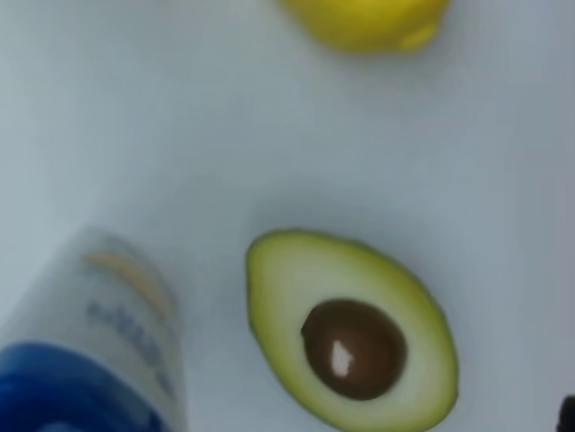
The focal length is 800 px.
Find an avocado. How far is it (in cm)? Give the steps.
Location: (352, 332)
Edges: (254, 332), (450, 332)
Size in pixels = 450 - 254 = 196 px
Physical size: about 6.9 cm
Depth = focal length * physical size / size in pixels = 800 * 6.9 / 196 = 28.2 cm
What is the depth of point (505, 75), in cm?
32.6
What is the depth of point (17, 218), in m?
0.310
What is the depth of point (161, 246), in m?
0.319
